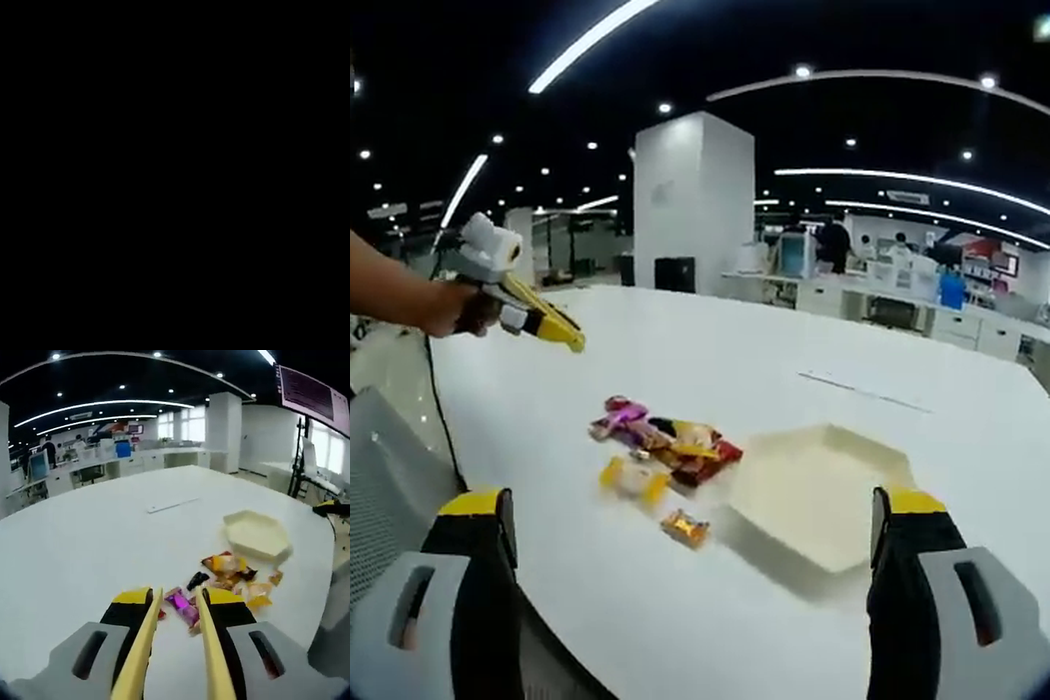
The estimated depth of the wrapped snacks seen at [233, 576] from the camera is 11.0 in.
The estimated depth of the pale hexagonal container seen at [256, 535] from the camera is 15.9 in.
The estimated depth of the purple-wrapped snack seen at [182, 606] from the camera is 8.7 in.
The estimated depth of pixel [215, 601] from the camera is 3.2 in.
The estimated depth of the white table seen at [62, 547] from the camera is 14.3 in.
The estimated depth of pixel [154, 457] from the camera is 94.1 in.
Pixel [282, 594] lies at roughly 9.2 in from the camera.
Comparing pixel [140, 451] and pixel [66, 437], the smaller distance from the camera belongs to pixel [140, 451].
